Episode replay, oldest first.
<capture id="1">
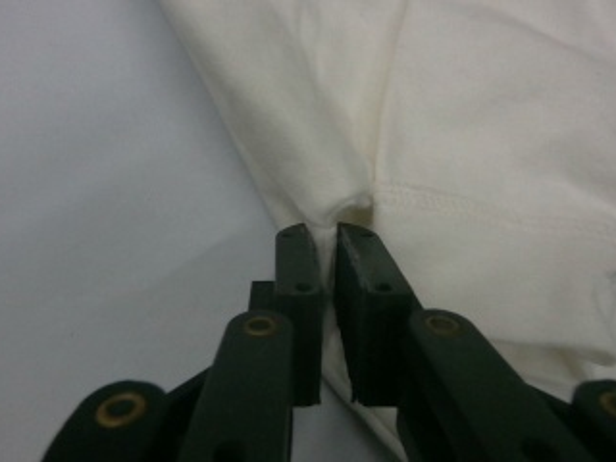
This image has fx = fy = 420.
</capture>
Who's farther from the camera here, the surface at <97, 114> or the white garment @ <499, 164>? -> the white garment @ <499, 164>
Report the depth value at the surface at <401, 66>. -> roughly 158 mm
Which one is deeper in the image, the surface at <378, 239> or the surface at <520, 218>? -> the surface at <520, 218>
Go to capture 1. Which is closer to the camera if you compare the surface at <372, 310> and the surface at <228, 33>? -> the surface at <372, 310>
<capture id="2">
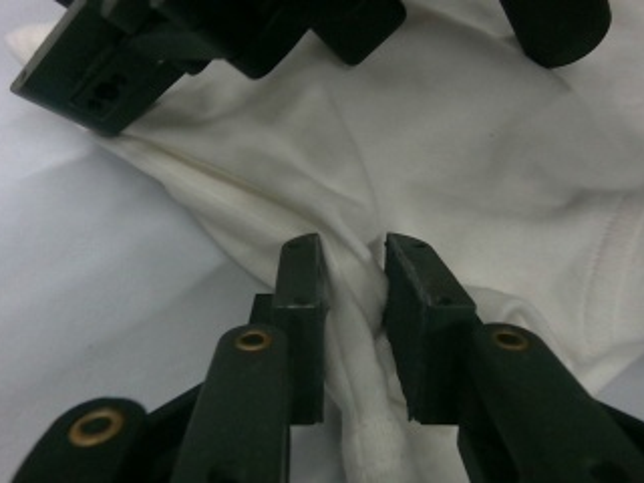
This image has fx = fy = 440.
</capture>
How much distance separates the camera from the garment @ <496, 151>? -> roughly 134 mm
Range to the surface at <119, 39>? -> roughly 99 mm
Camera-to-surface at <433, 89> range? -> roughly 145 mm
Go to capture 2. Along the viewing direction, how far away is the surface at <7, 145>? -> roughly 122 mm
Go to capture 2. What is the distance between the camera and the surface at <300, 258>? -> roughly 89 mm
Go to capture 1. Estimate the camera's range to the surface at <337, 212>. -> roughly 111 mm
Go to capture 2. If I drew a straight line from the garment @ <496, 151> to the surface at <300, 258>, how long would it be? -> roughly 80 mm
